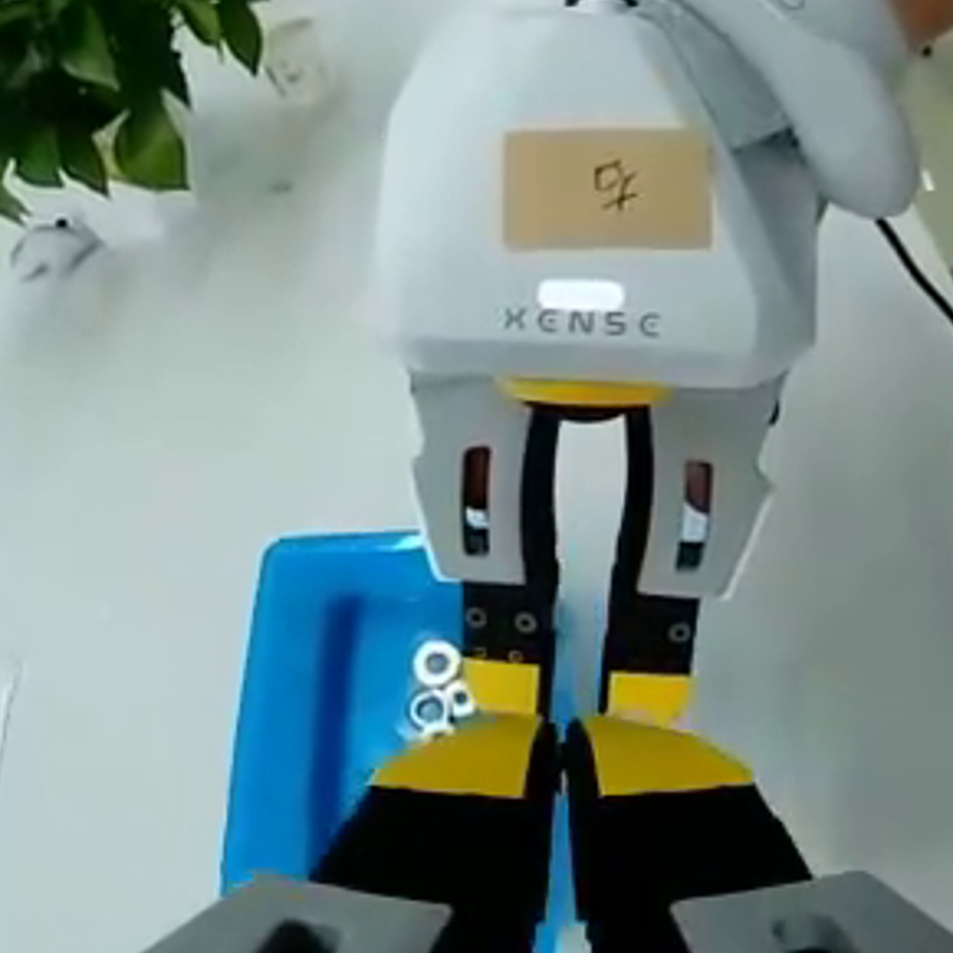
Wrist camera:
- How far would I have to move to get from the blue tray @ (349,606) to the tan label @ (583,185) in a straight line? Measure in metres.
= 0.267
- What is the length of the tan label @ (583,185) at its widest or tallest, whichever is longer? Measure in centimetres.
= 2.6
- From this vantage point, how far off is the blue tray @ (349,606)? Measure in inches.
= 11.9
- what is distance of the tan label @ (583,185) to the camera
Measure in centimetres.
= 8.4
